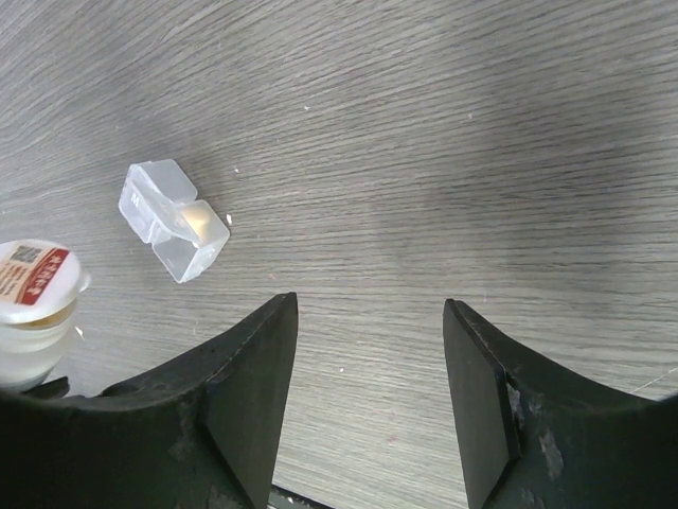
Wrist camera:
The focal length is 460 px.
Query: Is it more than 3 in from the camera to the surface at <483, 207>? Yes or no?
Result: Yes.
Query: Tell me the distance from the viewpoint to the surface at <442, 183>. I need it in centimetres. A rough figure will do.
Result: It's 16 cm away.
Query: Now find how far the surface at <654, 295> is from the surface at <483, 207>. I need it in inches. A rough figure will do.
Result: Just about 2 in.
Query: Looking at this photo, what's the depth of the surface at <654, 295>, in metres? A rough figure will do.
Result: Roughly 0.13 m.
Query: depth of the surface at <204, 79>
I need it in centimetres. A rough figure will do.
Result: I'd estimate 22 cm.
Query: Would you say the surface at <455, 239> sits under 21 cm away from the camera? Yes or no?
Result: Yes.
